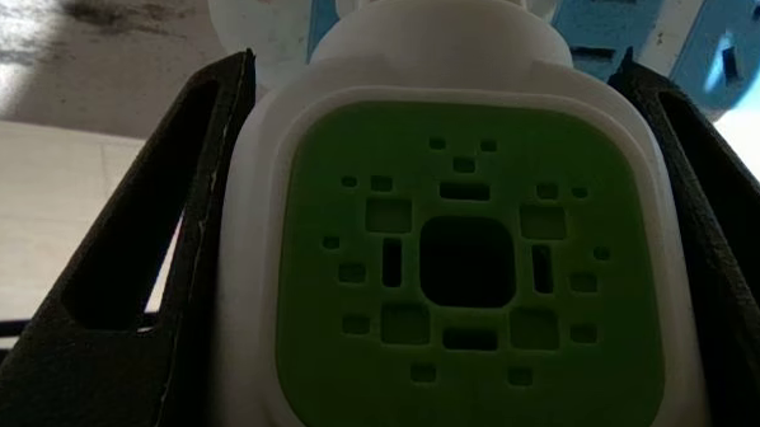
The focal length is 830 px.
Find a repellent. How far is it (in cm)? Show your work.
Pixel: (467, 281)
Edges: (221, 227), (678, 227)
Span in the image = 678 - 221 = 457 px
Real span ≈ 4.8 cm
Distance = focal length * real span / span in the image = 830 * 4.8 / 457 = 8.7 cm
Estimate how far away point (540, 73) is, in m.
0.097
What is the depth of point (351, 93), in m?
0.090
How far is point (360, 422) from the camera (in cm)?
7.4
